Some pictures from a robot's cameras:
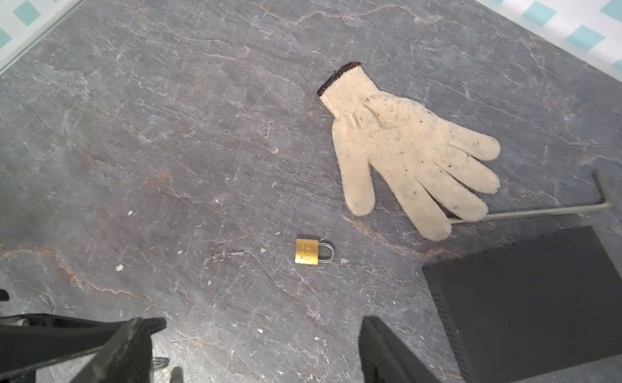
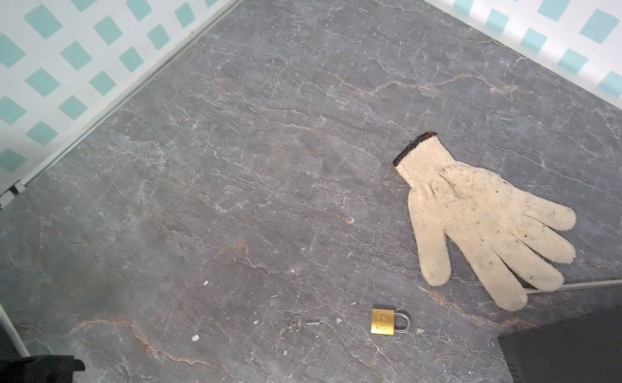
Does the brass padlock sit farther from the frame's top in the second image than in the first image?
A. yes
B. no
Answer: A
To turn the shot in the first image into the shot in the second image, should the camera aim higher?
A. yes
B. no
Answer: A
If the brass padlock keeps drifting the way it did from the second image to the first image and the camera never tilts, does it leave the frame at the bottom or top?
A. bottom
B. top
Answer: B
